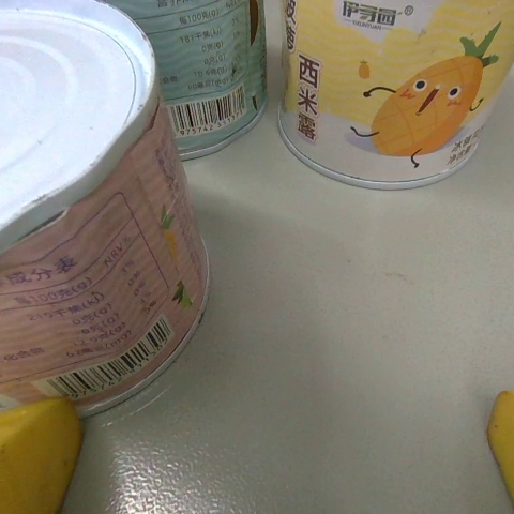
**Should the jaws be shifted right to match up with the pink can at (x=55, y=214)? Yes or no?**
no

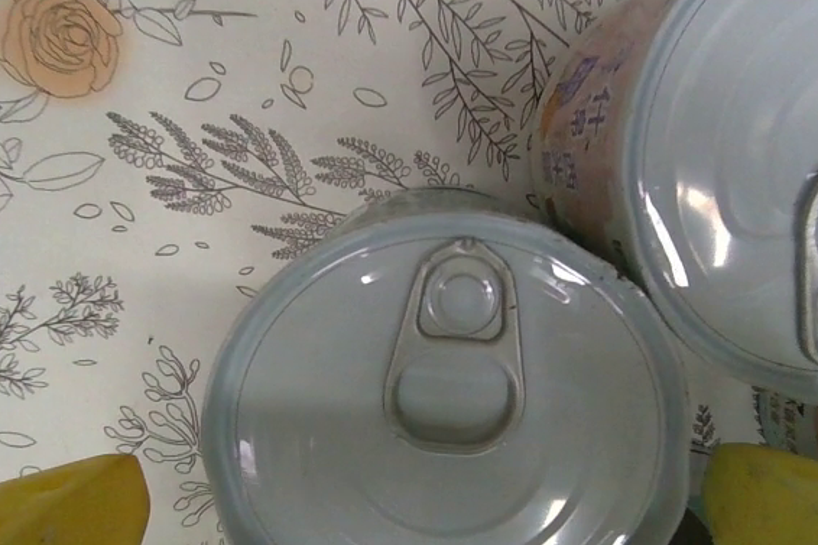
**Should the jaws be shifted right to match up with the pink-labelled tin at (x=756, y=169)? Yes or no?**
yes

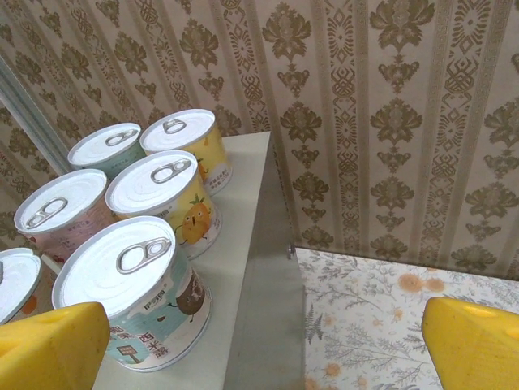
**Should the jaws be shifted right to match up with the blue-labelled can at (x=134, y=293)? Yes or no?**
no

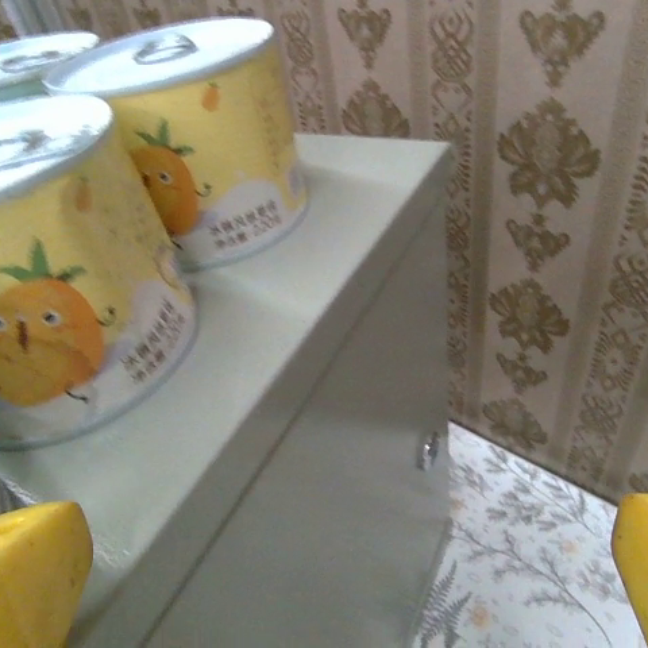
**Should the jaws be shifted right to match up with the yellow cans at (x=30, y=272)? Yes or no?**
no

